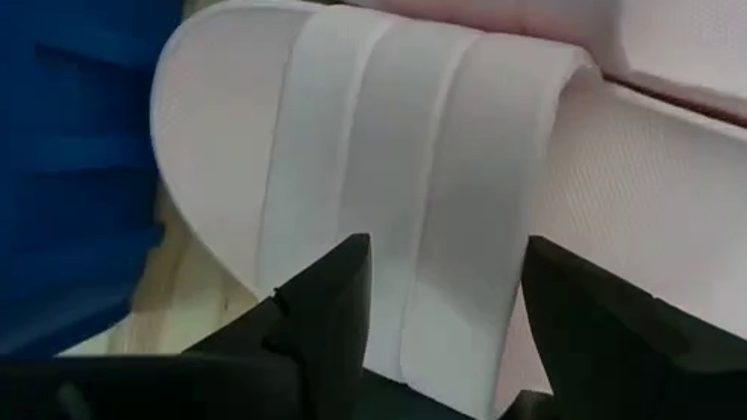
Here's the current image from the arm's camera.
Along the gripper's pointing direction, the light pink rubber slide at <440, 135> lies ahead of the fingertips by 0.3 in.
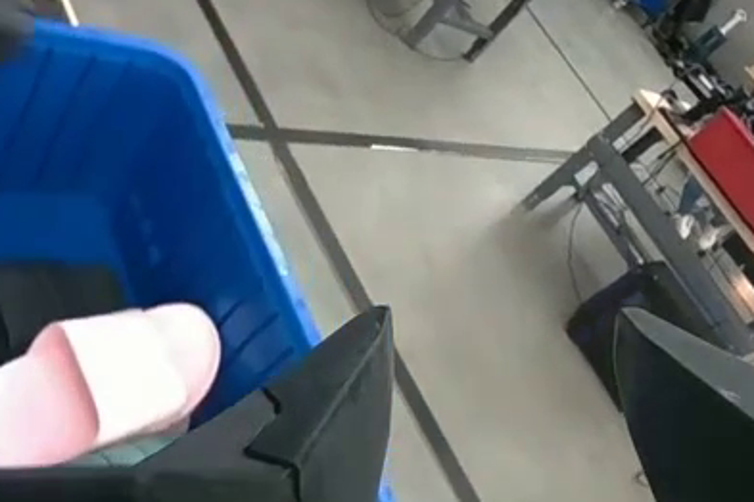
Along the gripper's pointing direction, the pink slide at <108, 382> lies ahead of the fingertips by 10.6 in.
